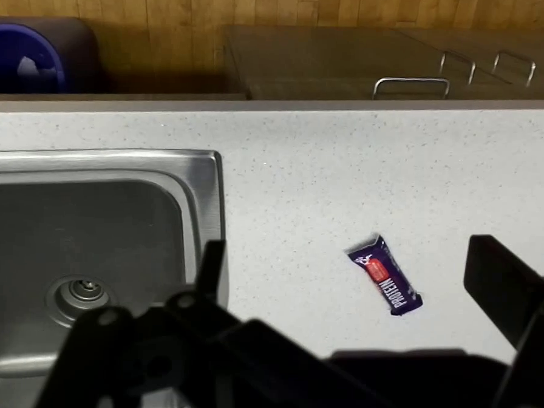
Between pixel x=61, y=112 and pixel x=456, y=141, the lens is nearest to pixel x=61, y=112.
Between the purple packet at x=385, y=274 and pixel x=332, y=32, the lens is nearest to the purple packet at x=385, y=274.
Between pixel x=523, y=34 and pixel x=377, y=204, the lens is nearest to pixel x=377, y=204.
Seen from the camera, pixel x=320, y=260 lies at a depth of 57.2 centimeters.
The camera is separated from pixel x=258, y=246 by 54.7 centimeters.
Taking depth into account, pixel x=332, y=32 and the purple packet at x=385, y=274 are 78.1 centimeters apart.
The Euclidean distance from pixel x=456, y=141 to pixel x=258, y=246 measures 26.2 centimeters.
